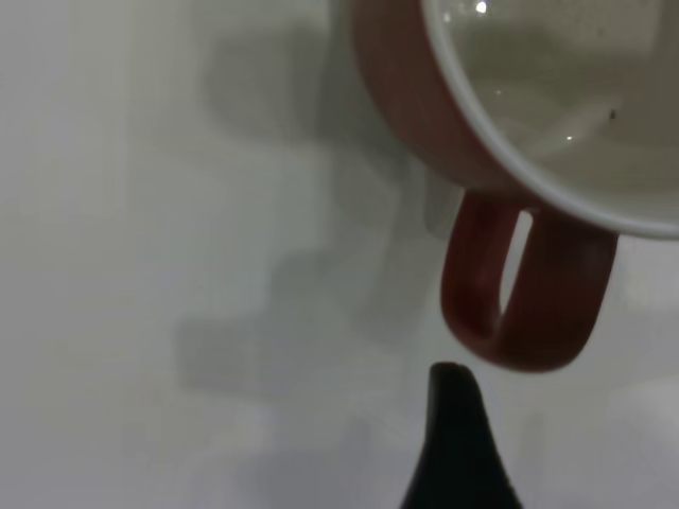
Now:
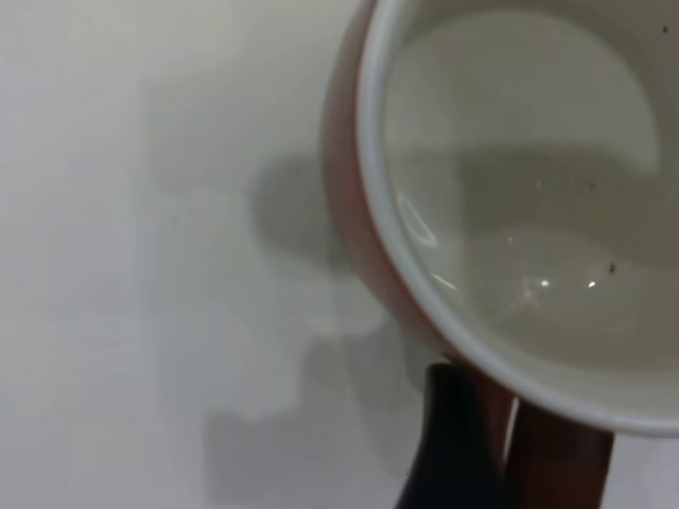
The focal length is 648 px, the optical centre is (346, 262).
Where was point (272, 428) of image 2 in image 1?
out of view
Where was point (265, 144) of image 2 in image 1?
out of view
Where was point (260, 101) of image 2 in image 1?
out of view
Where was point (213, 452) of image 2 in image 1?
out of view
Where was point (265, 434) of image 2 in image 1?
out of view
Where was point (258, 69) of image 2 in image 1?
out of view
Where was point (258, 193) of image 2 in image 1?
out of view
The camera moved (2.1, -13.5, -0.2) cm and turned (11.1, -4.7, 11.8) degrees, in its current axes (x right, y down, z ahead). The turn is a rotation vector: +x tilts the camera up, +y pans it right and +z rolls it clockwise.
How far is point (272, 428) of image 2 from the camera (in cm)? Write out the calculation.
Same point in image 1: out of view, so can't triangulate
Depth: about 19.8 cm
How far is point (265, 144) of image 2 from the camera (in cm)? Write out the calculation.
Same point in image 1: out of view, so can't triangulate
Depth: about 19.3 cm
